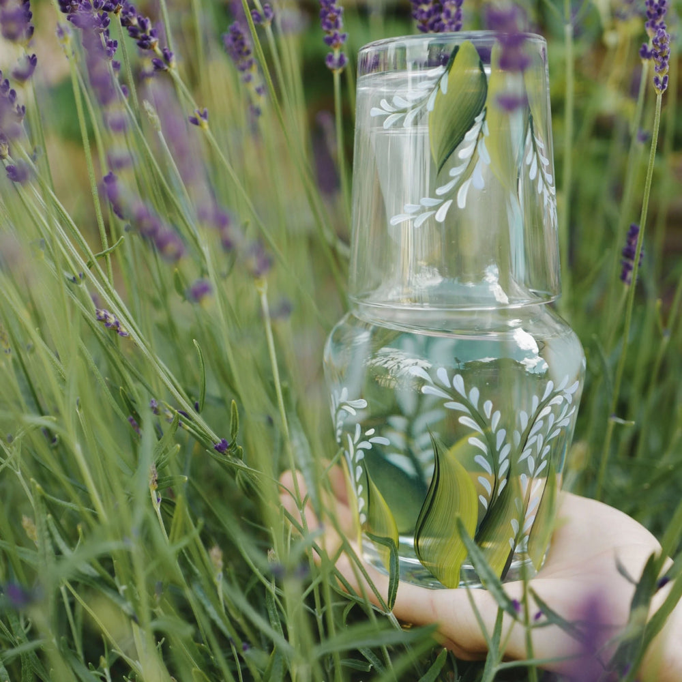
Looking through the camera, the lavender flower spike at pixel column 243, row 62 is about 0.40 m away.
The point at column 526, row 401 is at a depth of 0.33 m.
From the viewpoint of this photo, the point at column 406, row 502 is 0.34 m away.
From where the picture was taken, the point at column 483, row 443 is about 0.33 m away.
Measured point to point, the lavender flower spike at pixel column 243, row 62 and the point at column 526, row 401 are 0.18 m apart.
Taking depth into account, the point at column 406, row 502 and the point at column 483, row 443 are 0.03 m apart.
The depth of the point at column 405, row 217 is 0.33 m.
